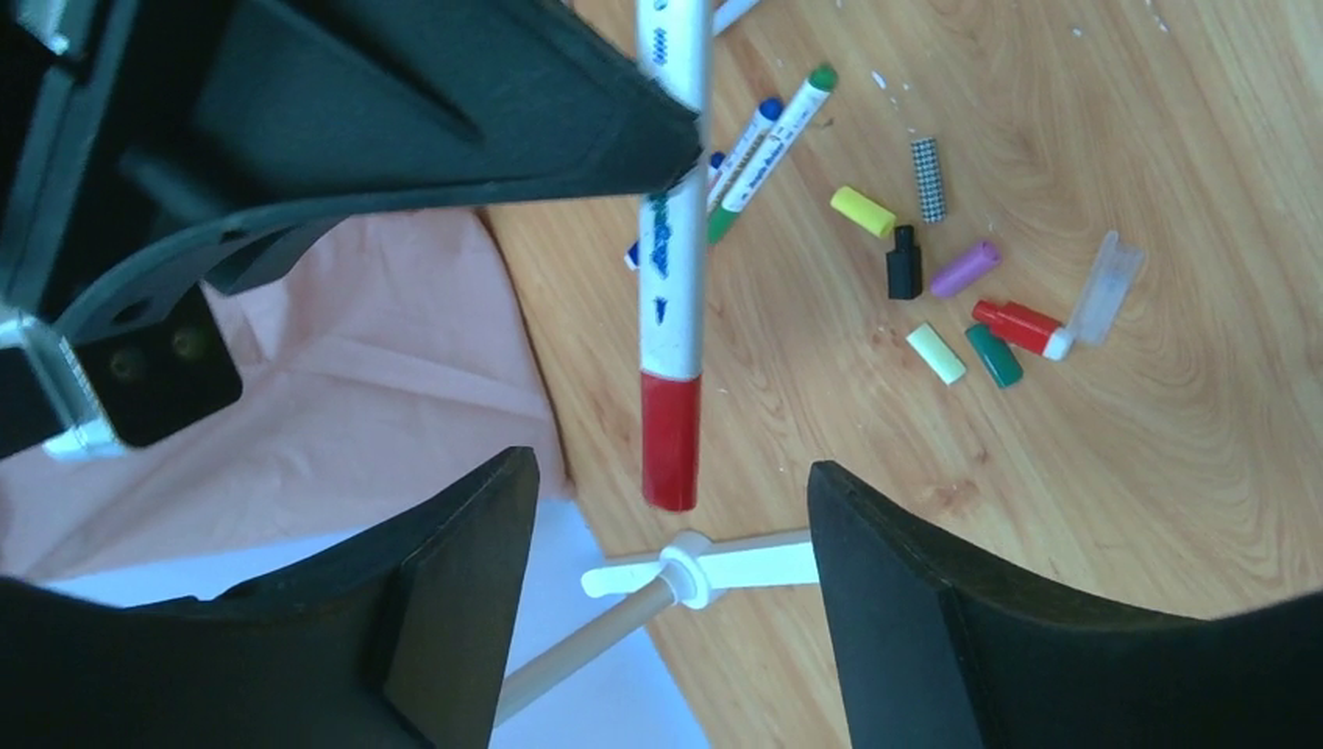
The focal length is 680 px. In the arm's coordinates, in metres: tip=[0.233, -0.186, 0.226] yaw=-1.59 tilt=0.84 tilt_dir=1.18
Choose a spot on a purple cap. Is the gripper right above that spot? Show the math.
Purple cap: pixel (980, 258)
Spot straight below the gripper: (670, 465)
Offset right in the picture ~ -0.023 m (as if seen from straight overhead; perspective puts the point's pixel right of the landing spot)
Offset up in the picture ~ -0.016 m (as if seen from straight overhead; perspective puts the point's pixel above the landing spot)
Picture right, in the arm's axes = (cos(yaw), sin(yaw)) = (cos(-1.59), sin(-1.59)) = (-0.019, -1.000)
Picture up, in the arm's axes = (-sin(yaw), cos(yaw)) = (1.000, -0.019)
Move = offset right * picture right + offset up * picture up = -0.023 * (-0.019, -1.000) + (-0.016) * (1.000, -0.019) = (-0.016, 0.023) m
New position = tip + move = (0.233, -0.186) + (-0.016, 0.023) = (0.217, -0.163) m
Distance to move = sqrt((-0.016)**2 + 0.023**2) = 0.028 m
Lined up (within 0.02 m)? 0.028 >= 0.02, so no
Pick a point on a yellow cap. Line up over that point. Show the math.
Yellow cap: pixel (852, 203)
Spot straight below the gripper: (670, 465)
Offset right in the picture ~ -0.088 m (as if seen from straight overhead; perspective puts the point's pixel right of the landing spot)
Offset up in the picture ~ -0.010 m (as if seen from straight overhead; perspective puts the point's pixel above the landing spot)
Picture right, in the arm's axes = (cos(yaw), sin(yaw)) = (cos(-1.59), sin(-1.59)) = (-0.019, -1.000)
Picture up, in the arm's axes = (-sin(yaw), cos(yaw)) = (1.000, -0.019)
Move = offset right * picture right + offset up * picture up = -0.088 * (-0.019, -1.000) + (-0.010) * (1.000, -0.019) = (-0.008, 0.088) m
New position = tip + move = (0.233, -0.186) + (-0.008, 0.088) = (0.225, -0.098) m
Distance to move = sqrt((-0.008)**2 + 0.088**2) = 0.088 m
Already lined up (within 0.02 m)? 0.088 >= 0.02, so no
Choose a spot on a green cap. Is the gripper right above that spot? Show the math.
Green cap: pixel (1003, 367)
Spot straight below the gripper: (670, 465)
Offset right in the picture ~ 0.000 m
Offset up in the picture ~ -0.062 m (as if seen from straight overhead; perspective puts the point's pixel above the landing spot)
Picture right, in the arm's axes = (cos(yaw), sin(yaw)) = (cos(-1.59), sin(-1.59)) = (-0.019, -1.000)
Picture up, in the arm's axes = (-sin(yaw), cos(yaw)) = (1.000, -0.019)
Move = offset right * picture right + offset up * picture up = 0.000 * (-0.019, -1.000) + (-0.062) * (1.000, -0.019) = (-0.062, 0.001) m
New position = tip + move = (0.233, -0.186) + (-0.062, 0.001) = (0.171, -0.185) m
Distance to move = sqrt((-0.062)**2 + 0.001**2) = 0.062 m
Lined up (within 0.02 m)? 0.062 >= 0.02, so no
